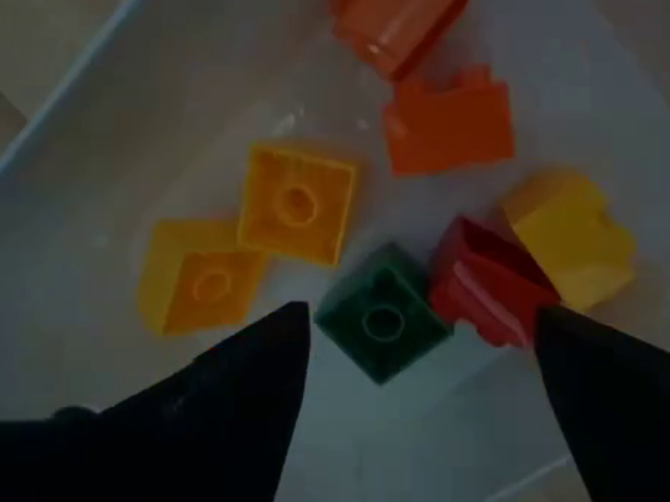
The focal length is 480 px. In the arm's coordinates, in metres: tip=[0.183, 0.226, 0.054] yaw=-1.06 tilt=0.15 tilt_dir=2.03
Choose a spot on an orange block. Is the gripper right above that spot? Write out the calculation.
Orange block: at (450, 131)
Where the gripper would land: (436, 246)
Offset right in the picture: about 0.003 m
Offset up in the picture: about 0.038 m
Picture right, in the arm's axes = (cos(yaw), sin(yaw)) = (cos(-1.06), sin(-1.06)) = (0.489, -0.872)
Picture up, in the arm's axes = (-sin(yaw), cos(yaw)) = (0.872, 0.489)
Move = offset right * picture right + offset up * picture up = 0.003 * (0.489, -0.872) + 0.038 * (0.872, 0.489) = (0.035, 0.016) m
Target = tip + move = (0.183, 0.226) + (0.035, 0.016) = (0.218, 0.242) m
Distance to move = sqrt(0.035^2 + 0.016^2) = 0.038 m
Lined up (within 0.02 m)? 0.038 >= 0.02, so no
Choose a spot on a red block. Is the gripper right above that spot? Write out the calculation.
Red block: at (492, 287)
Where the gripper would land: (436, 246)
Offset right in the picture: about 0.017 m
Offset up in the picture: about -0.005 m
Picture right, in the arm's axes = (cos(yaw), sin(yaw)) = (cos(-1.06), sin(-1.06)) = (0.489, -0.872)
Picture up, in the arm's axes = (-sin(yaw), cos(yaw)) = (0.872, 0.489)
Move = offset right * picture right + offset up * picture up = 0.017 * (0.489, -0.872) + (-0.005) * (0.872, 0.489) = (0.004, -0.017) m
Target = tip + move = (0.183, 0.226) + (0.004, -0.017) = (0.187, 0.209) m
Distance to move = sqrt(0.004^2 + (-0.017)^2) = 0.017 m
Lined up (within 0.02 m)? 0.017 < 0.02, so yes
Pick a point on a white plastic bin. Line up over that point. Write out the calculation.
White plastic bin: at (216, 70)
Where the gripper would land: (436, 246)
Offset right in the picture: about -0.074 m
Offset up in the picture: about 0.052 m
Picture right, in the arm's axes = (cos(yaw), sin(yaw)) = (cos(-1.06), sin(-1.06)) = (0.489, -0.872)
Picture up, in the arm's axes = (-sin(yaw), cos(yaw)) = (0.872, 0.489)
Move = offset right * picture right + offset up * picture up = -0.074 * (0.489, -0.872) + 0.052 * (0.872, 0.489) = (0.009, 0.090) m
Target = tip + move = (0.183, 0.226) + (0.009, 0.090) = (0.192, 0.316) m
Distance to move = sqrt(0.009^2 + 0.090^2) = 0.090 m
Already lined up (within 0.02 m)? 0.090 >= 0.02, so no
